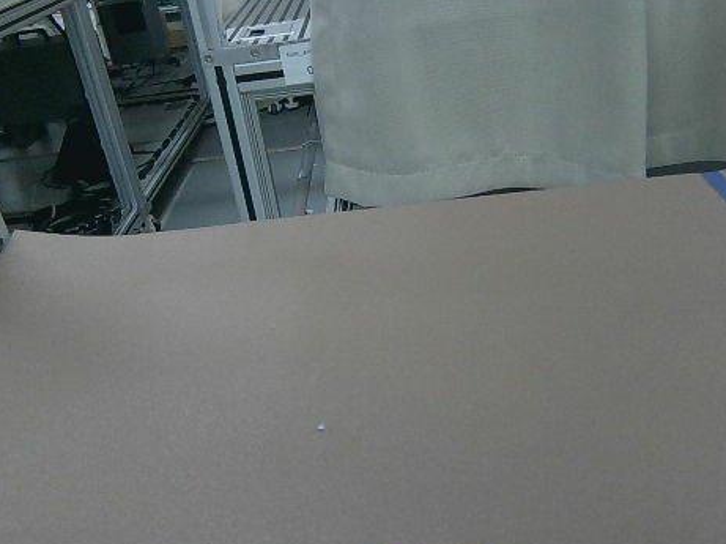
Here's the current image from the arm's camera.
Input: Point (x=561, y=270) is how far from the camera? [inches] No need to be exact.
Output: around 12 in
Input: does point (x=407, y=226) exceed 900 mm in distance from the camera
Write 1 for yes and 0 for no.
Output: 0
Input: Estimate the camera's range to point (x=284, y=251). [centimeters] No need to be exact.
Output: around 36 cm
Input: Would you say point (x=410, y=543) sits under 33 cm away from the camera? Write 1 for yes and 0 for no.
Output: 1
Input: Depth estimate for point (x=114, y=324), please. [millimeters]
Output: around 327 mm
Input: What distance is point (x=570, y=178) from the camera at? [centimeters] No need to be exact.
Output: around 95 cm
